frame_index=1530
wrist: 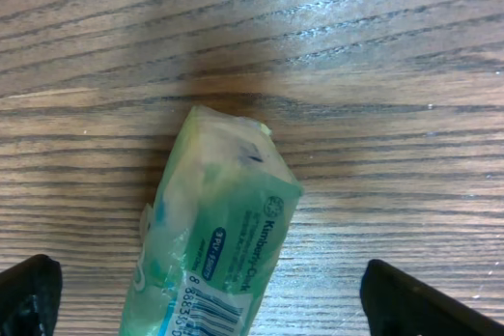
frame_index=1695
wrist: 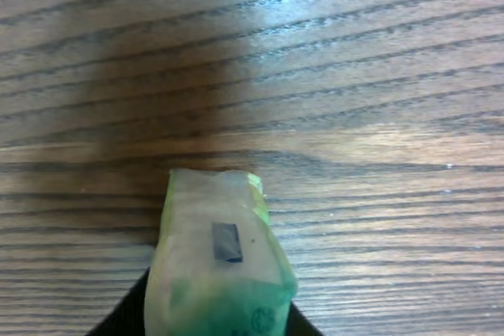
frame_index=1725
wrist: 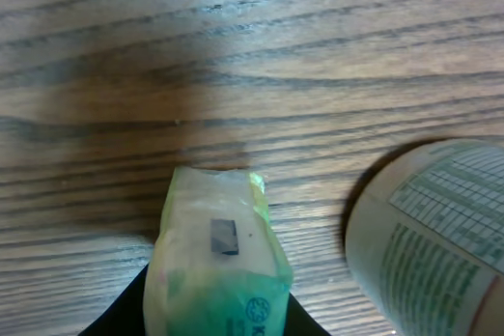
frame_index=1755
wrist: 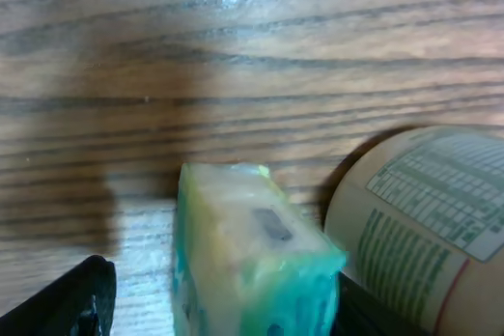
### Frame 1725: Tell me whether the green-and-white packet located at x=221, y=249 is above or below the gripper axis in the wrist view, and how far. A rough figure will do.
Shift 3 cm up to line up.

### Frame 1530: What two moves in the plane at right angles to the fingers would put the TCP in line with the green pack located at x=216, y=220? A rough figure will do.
The offset is 0 cm right and 4 cm up.

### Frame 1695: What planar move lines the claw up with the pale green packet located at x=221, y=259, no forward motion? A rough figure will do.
The offset is 0 cm right and 3 cm up.

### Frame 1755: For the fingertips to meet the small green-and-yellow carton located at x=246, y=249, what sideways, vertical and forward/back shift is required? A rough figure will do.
1 cm right, 3 cm up and 2 cm back in the hand's frame.

